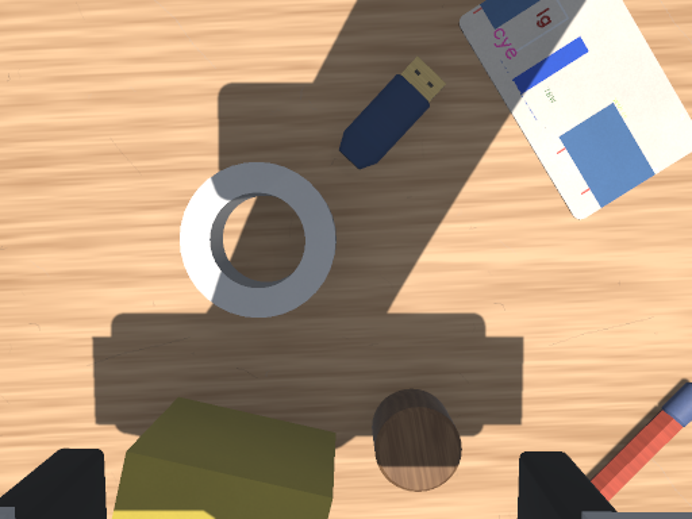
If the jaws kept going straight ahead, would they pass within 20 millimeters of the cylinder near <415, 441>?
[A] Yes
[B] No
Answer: B
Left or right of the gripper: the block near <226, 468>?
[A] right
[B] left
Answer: B
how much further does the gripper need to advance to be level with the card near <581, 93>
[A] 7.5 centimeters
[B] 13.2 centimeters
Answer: A
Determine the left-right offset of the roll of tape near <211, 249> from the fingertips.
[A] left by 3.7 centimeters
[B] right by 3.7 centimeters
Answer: A
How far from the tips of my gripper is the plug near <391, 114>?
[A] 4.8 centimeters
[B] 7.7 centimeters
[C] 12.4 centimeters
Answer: C
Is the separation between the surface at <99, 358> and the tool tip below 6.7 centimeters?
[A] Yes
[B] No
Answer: B
